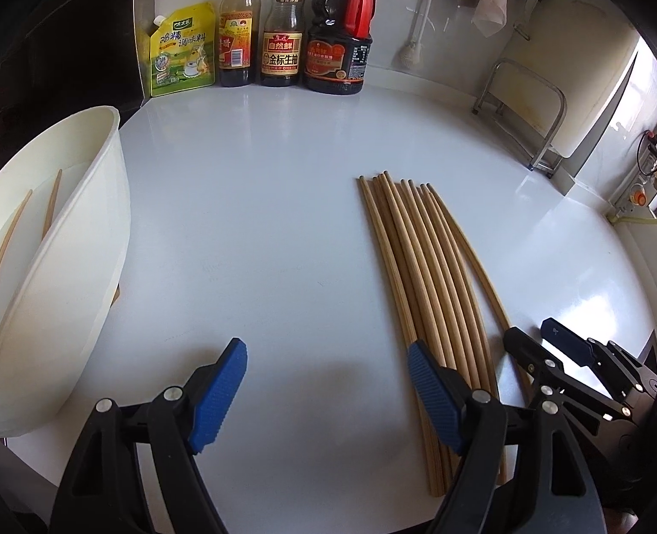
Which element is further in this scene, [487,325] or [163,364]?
[487,325]

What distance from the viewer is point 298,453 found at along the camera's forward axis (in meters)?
0.102

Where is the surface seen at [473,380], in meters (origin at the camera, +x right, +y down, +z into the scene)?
(0.087, 0.067, 0.129)

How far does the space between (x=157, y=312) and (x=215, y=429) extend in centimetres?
9.1

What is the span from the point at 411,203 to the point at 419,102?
1.094 feet

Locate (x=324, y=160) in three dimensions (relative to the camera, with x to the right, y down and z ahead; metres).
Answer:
(-0.004, -0.099, 0.231)

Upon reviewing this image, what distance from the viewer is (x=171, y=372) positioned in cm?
11.4

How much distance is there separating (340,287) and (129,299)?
0.451 feet

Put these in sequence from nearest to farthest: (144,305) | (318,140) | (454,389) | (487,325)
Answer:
(454,389), (144,305), (487,325), (318,140)

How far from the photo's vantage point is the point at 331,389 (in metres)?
0.124

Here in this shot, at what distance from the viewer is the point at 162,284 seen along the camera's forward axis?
141 millimetres

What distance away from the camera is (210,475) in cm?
8.7

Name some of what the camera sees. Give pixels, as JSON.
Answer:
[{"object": "white basin", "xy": [72, 266]}, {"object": "yellow pouch", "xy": [181, 52]}]

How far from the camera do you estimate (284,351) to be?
131mm

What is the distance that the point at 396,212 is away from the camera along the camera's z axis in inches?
7.45

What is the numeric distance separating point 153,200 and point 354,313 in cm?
18.4

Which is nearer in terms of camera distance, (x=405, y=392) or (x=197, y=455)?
(x=197, y=455)

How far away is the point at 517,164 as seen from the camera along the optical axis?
0.335m
